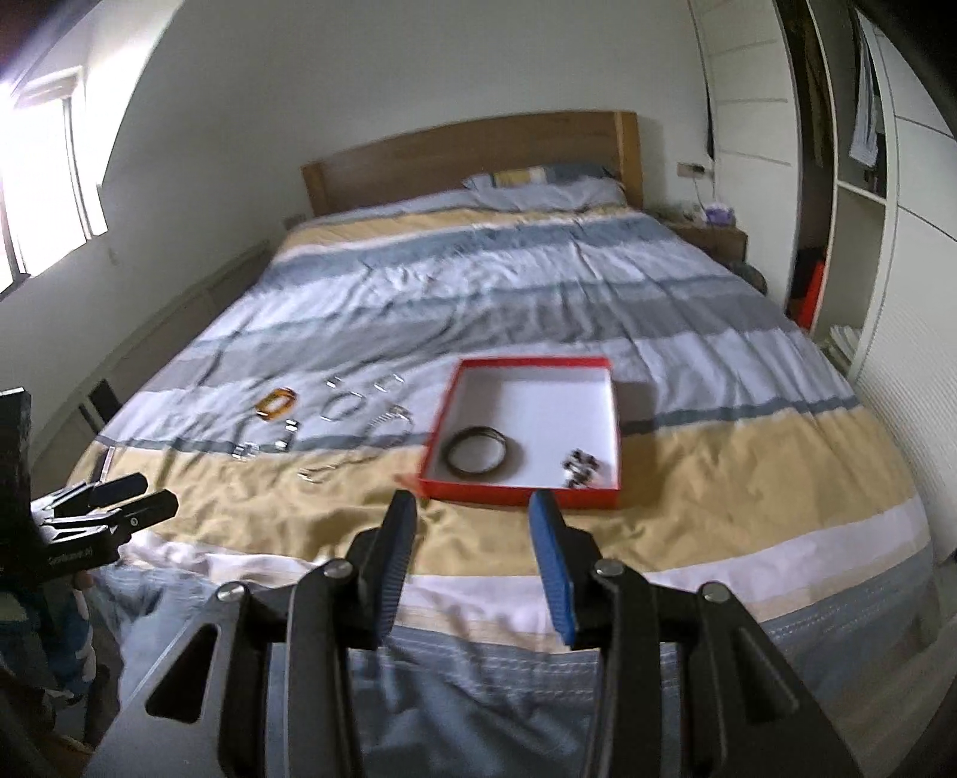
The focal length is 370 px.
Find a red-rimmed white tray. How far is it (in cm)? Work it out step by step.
Pixel: (553, 406)
Edges: (430, 432), (618, 432)
Apparent span = 618 - 430 = 188 px
Actual span ≈ 22.3 cm
Depth = focal length × actual span / apparent span = 370 × 22.3 / 188 = 43.9 cm
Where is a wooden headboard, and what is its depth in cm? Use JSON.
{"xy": [417, 163], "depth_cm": 163.9}
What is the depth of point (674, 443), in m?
0.37
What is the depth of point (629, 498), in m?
0.34
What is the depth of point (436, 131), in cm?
152.6
